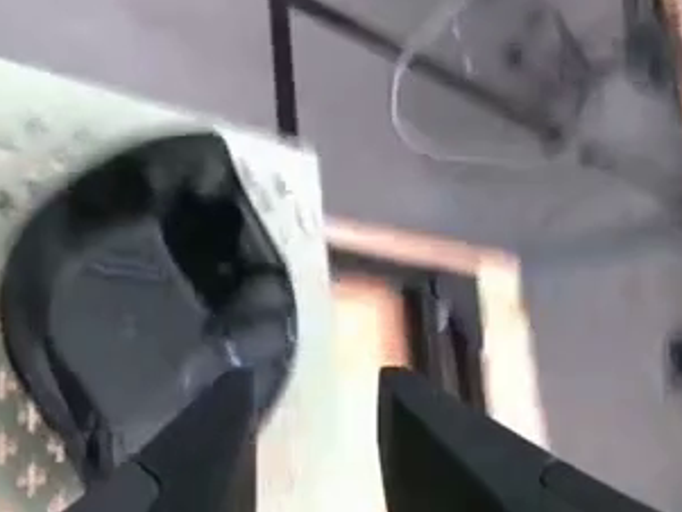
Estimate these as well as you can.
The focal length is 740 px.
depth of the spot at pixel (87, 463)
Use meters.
0.179 m

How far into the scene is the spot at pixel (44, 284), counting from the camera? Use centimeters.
17.3 cm

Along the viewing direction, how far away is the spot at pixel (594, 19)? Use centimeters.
335.6 cm

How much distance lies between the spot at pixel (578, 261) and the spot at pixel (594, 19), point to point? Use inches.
47.9 in

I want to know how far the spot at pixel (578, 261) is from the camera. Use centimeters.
278.5 cm

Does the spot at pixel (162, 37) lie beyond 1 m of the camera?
yep

